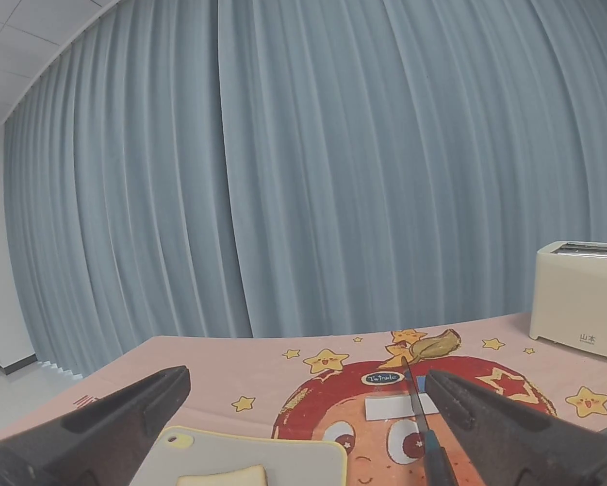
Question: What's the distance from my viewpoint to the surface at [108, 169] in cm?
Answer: approximately 124.7 cm

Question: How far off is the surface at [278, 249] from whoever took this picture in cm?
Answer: approximately 106.2 cm

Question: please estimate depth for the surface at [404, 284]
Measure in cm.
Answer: approximately 95.7 cm

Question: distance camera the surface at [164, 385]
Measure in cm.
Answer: approximately 7.6 cm

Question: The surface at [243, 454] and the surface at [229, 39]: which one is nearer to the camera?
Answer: the surface at [243, 454]

